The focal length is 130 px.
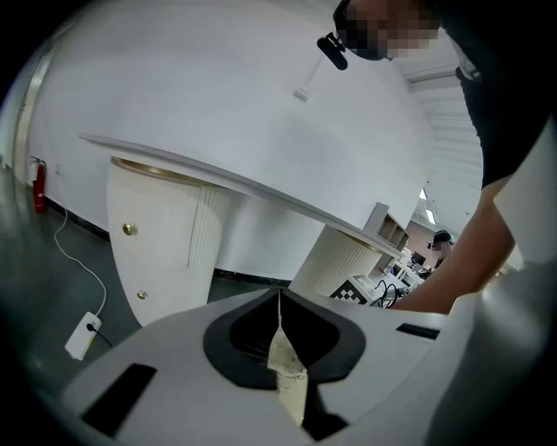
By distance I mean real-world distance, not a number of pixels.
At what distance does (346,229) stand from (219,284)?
888mm

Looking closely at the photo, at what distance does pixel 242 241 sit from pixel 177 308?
0.535 metres

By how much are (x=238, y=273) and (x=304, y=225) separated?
1.955 ft

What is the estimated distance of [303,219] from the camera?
2.959 ft

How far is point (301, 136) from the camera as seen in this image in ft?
2.211

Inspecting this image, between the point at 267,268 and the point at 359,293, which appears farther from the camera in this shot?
the point at 267,268

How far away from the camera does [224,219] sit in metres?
0.391

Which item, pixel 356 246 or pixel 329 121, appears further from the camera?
pixel 329 121

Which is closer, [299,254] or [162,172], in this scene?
[162,172]

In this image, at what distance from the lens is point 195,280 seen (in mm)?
367

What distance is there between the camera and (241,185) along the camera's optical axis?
0.736 feet

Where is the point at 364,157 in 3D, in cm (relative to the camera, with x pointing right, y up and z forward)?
(65.8, 51.4, 82.2)

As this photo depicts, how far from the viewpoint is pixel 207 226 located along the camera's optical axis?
31.4 centimetres

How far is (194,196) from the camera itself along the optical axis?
24.6 cm

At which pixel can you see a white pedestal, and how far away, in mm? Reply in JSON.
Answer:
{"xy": [165, 234], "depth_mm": 237}

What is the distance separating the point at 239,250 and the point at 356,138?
113.7 cm

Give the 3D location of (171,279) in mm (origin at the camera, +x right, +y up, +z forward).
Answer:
(-295, -151, 293)

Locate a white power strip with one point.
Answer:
[84, 335]

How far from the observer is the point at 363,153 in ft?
2.656
